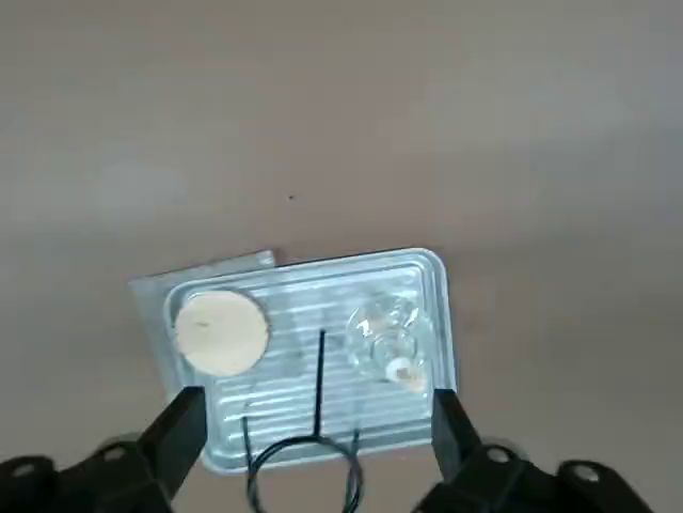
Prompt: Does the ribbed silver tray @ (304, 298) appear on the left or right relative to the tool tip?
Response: Left.

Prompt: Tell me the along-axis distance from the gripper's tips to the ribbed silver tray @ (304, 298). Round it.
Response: 23 cm.

